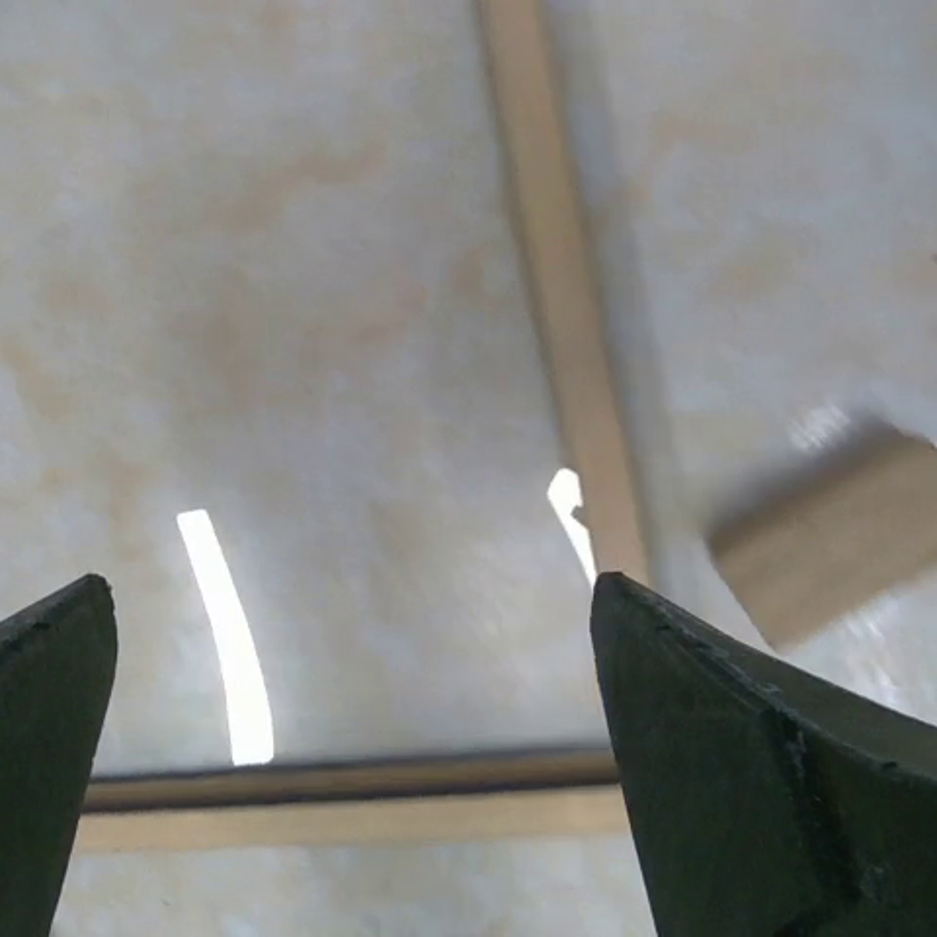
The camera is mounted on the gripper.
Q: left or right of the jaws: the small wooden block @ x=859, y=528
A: Right!
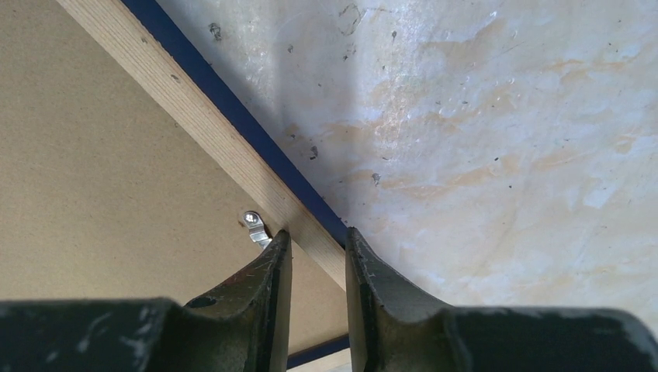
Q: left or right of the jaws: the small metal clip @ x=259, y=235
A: Left!
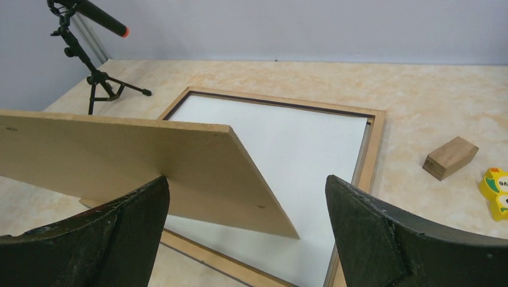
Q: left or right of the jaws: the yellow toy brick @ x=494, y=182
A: Right!
